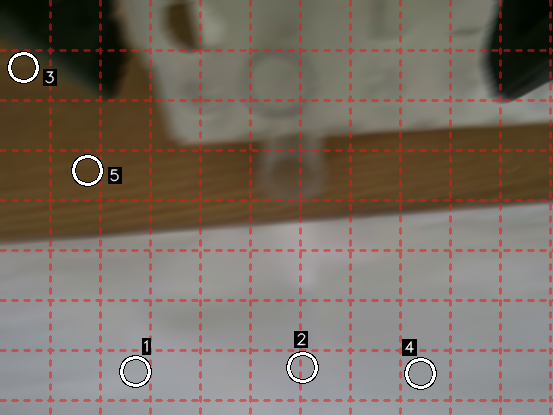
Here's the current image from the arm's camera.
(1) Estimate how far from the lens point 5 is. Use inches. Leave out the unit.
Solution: 11.2
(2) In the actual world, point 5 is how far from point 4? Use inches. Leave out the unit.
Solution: 9.8
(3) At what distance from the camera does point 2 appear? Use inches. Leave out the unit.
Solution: 9.3
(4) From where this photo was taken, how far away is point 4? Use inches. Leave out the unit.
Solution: 8.7
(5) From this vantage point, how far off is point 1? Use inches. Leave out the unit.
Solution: 9.8
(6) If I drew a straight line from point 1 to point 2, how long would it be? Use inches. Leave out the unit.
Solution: 4.0
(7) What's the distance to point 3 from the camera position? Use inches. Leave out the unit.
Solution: 9.2
